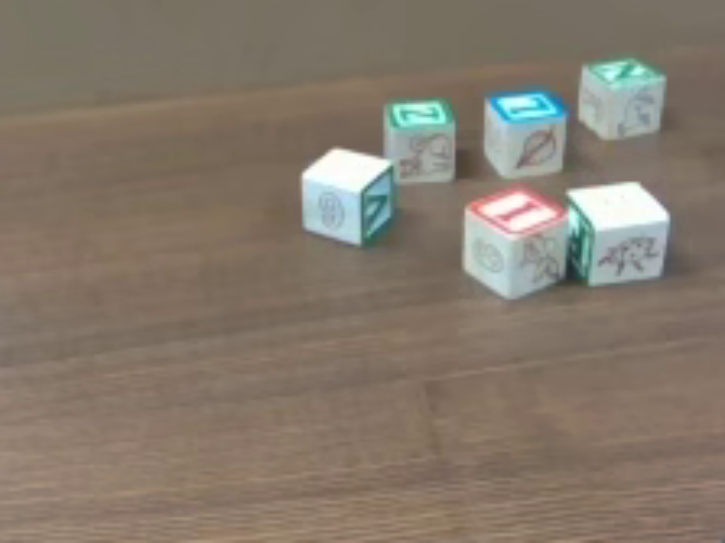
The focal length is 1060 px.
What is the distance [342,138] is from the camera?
55.9 centimetres

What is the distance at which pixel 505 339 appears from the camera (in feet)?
1.350

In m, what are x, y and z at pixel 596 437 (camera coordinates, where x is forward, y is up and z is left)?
(0.367, -0.054, -0.075)

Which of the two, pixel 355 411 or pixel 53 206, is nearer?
pixel 355 411

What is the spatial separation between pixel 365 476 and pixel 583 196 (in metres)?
0.159

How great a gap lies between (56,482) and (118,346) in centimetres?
7.5

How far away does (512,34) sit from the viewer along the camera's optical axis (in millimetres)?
638

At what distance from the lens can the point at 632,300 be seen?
1.416 feet

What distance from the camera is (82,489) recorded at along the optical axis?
34.3cm

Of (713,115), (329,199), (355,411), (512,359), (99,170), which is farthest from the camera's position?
(713,115)

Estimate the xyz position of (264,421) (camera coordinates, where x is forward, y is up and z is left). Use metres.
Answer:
(0.371, -0.052, 0.035)

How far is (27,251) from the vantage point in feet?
1.539

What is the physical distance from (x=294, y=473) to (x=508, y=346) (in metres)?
0.102

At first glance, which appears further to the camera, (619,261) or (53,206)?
(53,206)

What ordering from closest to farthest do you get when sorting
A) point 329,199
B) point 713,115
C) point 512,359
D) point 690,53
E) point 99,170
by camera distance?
point 512,359
point 329,199
point 99,170
point 713,115
point 690,53

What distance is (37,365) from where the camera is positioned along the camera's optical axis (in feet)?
1.306

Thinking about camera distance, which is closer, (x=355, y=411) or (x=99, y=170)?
(x=355, y=411)

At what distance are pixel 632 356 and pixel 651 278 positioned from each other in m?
0.052

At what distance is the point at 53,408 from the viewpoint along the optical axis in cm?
37.8

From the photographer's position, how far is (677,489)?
0.347 meters

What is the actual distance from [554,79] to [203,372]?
12.53 inches

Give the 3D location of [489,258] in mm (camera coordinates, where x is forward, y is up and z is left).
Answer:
(434, 6, -49)

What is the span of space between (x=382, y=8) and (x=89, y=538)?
0.385 meters
